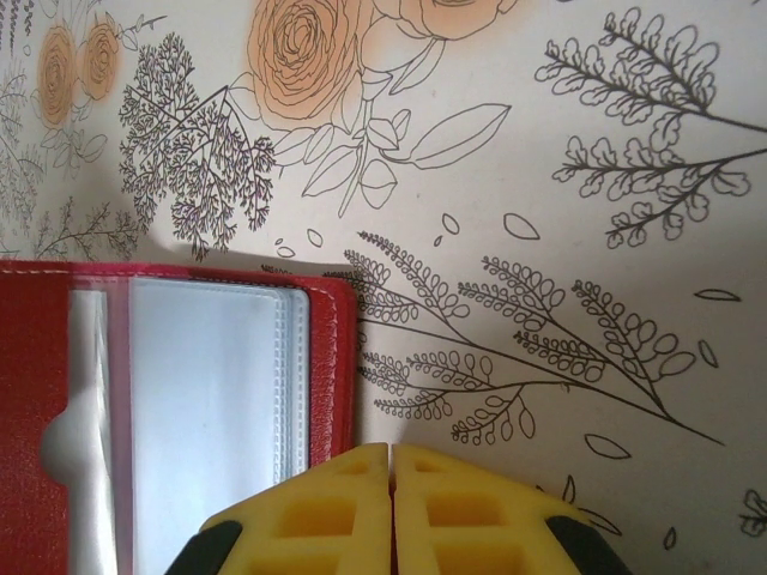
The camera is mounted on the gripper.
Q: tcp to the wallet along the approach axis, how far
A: 3.0 centimeters
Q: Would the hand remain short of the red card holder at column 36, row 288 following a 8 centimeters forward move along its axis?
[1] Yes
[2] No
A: 2
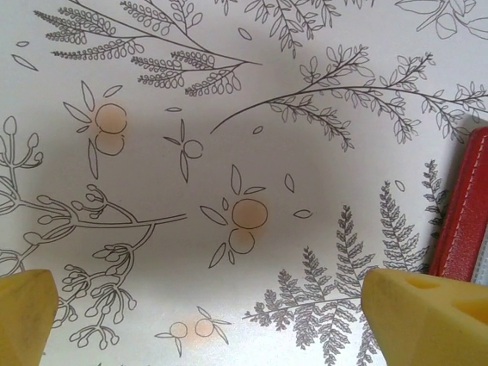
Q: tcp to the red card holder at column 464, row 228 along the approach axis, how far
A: 2.9 centimeters
